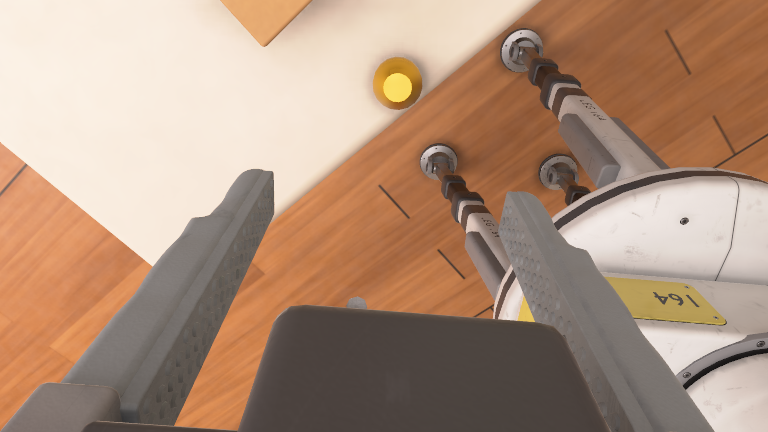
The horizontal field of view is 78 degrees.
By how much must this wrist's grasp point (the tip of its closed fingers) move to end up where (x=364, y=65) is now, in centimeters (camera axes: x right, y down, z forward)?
(-1.6, -10.5, 17.8)

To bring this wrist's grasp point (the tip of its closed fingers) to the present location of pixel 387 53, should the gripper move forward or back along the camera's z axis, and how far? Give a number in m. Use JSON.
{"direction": "forward", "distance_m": 0.174}

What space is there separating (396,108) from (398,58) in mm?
35

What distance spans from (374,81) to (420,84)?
3.3cm

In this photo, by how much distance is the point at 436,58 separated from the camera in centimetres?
34.3

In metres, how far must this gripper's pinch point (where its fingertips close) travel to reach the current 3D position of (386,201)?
1.126

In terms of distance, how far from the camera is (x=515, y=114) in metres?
1.181

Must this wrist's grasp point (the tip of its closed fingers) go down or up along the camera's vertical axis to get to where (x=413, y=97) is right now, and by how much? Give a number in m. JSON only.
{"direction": "up", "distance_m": 0.080}

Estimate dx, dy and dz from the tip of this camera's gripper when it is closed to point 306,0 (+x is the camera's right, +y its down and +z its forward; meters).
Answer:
(-0.048, -0.122, 0.111)

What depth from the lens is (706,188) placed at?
40.2cm

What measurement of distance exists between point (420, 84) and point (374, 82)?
33 millimetres

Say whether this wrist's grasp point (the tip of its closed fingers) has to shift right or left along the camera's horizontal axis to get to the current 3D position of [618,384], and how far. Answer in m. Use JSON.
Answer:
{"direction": "right", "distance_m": 0.042}

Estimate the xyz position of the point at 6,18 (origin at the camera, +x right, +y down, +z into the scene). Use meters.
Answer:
(-0.269, -0.141, 0.338)

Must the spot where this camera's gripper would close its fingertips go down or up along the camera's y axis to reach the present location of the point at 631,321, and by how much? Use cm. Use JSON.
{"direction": "down", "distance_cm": 2.8}

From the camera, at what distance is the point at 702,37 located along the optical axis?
1093 millimetres

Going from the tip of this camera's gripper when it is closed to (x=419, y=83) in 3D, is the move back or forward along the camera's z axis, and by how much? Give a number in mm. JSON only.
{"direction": "forward", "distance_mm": 168}

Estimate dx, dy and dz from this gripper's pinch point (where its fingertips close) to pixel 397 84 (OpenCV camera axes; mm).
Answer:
(8, -87, 162)

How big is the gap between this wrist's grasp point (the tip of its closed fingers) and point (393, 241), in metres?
1.183

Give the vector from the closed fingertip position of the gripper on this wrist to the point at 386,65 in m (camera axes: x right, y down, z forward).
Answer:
(0.000, -0.101, 0.164)

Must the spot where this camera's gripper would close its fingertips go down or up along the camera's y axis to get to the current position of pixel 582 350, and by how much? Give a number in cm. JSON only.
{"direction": "down", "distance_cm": 3.3}
